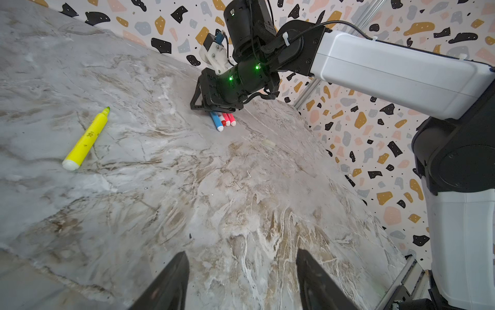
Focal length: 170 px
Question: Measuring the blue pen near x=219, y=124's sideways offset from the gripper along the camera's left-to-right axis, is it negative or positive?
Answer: negative

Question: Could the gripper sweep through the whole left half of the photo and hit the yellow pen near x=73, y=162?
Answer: yes

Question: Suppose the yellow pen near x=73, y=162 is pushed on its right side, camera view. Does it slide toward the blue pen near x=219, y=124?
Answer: no

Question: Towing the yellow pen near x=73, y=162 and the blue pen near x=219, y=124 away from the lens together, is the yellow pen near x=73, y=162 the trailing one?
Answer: yes

